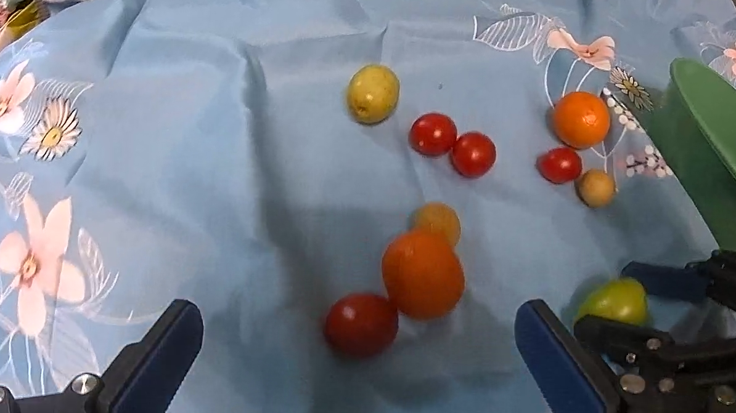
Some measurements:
The yellow-green fruit @ (373, 94), compared to the blue flowered cloth @ (253, 176), appears on the right side in the image.
Carrying the blue flowered cloth @ (253, 176) to the orange @ (423, 274) means a horizontal move to the right in the frame.
Sliding the red tomato @ (359, 324) over to the yellow-green fruit @ (373, 94) would move it in the image in this vertical direction: up.
the depth move for the yellow-green fruit @ (373, 94) to reach the orange @ (423, 274), relative to the camera, is closer
In image terms, the vertical direction the orange @ (423, 274) must move to reach the blue flowered cloth @ (253, 176) is up.
